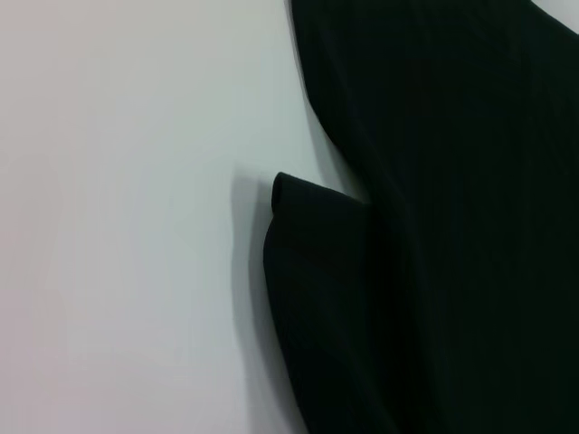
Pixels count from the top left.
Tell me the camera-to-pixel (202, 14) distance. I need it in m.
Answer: 0.332
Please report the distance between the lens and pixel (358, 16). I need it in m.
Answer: 0.428
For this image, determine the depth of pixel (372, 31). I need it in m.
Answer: 0.427
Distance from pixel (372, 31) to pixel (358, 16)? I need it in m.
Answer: 0.016
